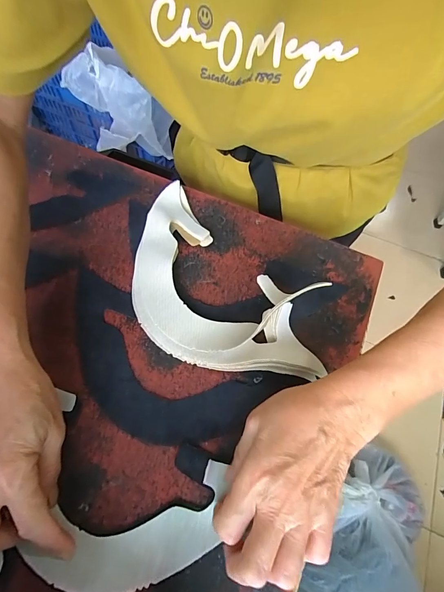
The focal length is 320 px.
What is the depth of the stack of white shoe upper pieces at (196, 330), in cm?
34.4
